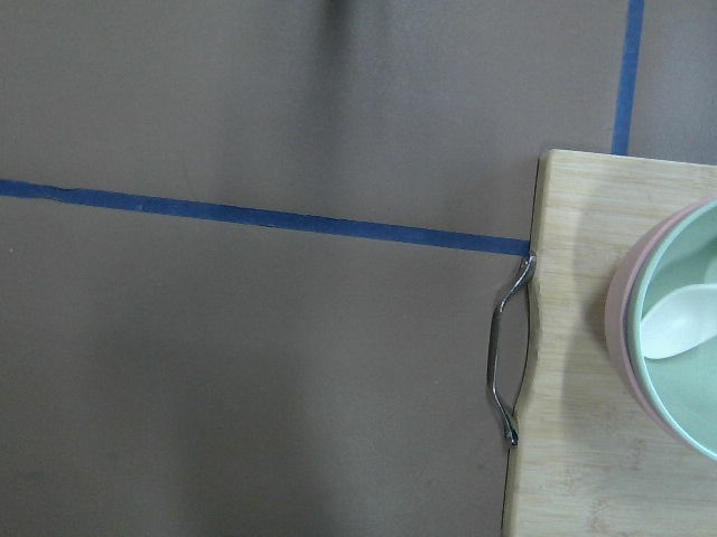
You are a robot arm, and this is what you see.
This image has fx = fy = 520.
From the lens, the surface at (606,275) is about thirty-one centimetres away.
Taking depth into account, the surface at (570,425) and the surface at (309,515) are seventeen centimetres apart.
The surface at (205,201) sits thirty-one centimetres from the camera.
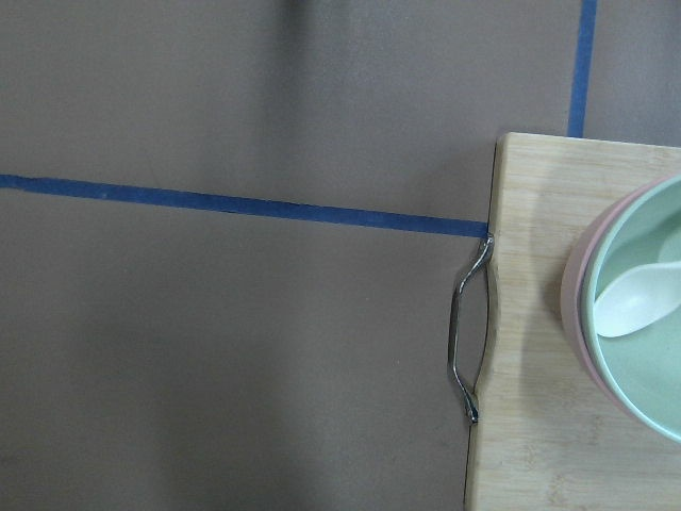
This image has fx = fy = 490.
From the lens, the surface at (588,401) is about thirty centimetres away.
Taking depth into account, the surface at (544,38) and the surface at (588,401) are twenty-three centimetres apart.
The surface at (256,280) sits thirty-one centimetres from the camera.
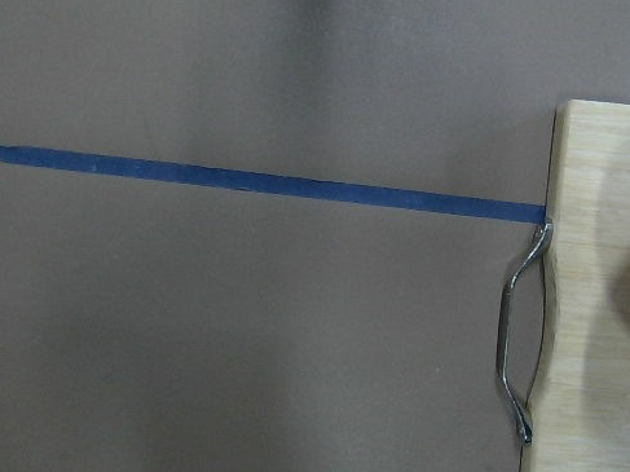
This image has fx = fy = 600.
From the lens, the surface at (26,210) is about thirty-two centimetres away.
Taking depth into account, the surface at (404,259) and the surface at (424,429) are nine centimetres apart.
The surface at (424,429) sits thirty-two centimetres from the camera.
